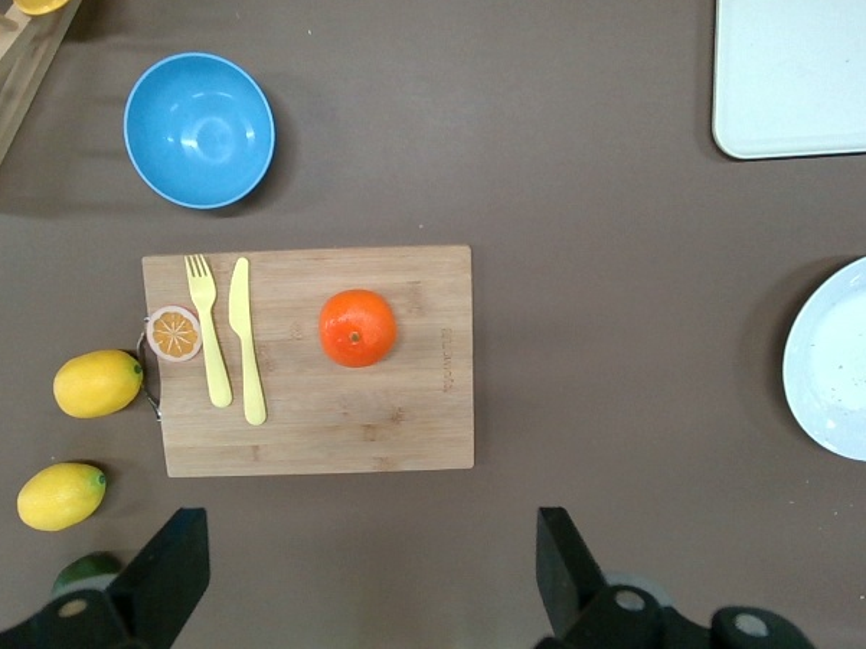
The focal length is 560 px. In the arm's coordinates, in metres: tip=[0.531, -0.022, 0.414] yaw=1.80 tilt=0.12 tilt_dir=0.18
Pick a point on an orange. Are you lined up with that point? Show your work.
Orange: pixel (358, 328)
Spot straight below the gripper: (401, 288)
Offset right in the image ~ -0.039 m
Offset up in the image ~ -0.026 m
Image right, in the arm's axes = (cos(yaw), sin(yaw)) = (cos(1.80), sin(1.80)) = (-0.227, 0.974)
Image up, in the arm's axes = (-sin(yaw), cos(yaw)) = (-0.974, -0.227)
Move = offset right * image right + offset up * image up = -0.039 * (-0.227, 0.974) + (-0.026) * (-0.974, -0.227) = (0.034, -0.032) m
Goal = tip + move = (0.531, -0.022) + (0.034, -0.032) = (0.565, -0.054) m
Distance to move = sqrt(0.034**2 + (-0.032)**2) = 0.047 m
Lined up (within 0.02 m)? 0.047 >= 0.02, so no
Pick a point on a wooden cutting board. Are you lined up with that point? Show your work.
Wooden cutting board: pixel (396, 414)
Spot straight below the gripper: (401, 288)
Offset right in the image ~ -0.008 m
Offset up in the image ~ -0.133 m
Image right, in the arm's axes = (cos(yaw), sin(yaw)) = (cos(1.80), sin(1.80)) = (-0.227, 0.974)
Image up, in the arm's axes = (-sin(yaw), cos(yaw)) = (-0.974, -0.227)
Move = offset right * image right + offset up * image up = -0.008 * (-0.227, 0.974) + (-0.133) * (-0.974, -0.227) = (0.131, 0.022) m
Goal = tip + move = (0.531, -0.022) + (0.131, 0.022) = (0.662, 0.000) m
Distance to move = sqrt(0.131**2 + 0.022**2) = 0.133 m
Lined up (within 0.02 m)? 0.133 >= 0.02, so no
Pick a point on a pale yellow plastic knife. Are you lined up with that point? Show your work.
Pale yellow plastic knife: pixel (239, 299)
Spot straight below the gripper: (401, 288)
Offset right in the image ~ -0.163 m
Offset up in the image ~ -0.006 m
Image right, in the arm's axes = (cos(yaw), sin(yaw)) = (cos(1.80), sin(1.80)) = (-0.227, 0.974)
Image up, in the arm's axes = (-sin(yaw), cos(yaw)) = (-0.974, -0.227)
Move = offset right * image right + offset up * image up = -0.163 * (-0.227, 0.974) + (-0.006) * (-0.974, -0.227) = (0.043, -0.157) m
Goal = tip + move = (0.531, -0.022) + (0.043, -0.157) = (0.574, -0.179) m
Distance to move = sqrt(0.043**2 + (-0.157)**2) = 0.163 m
Lined up (within 0.02 m)? 0.163 >= 0.02, so no
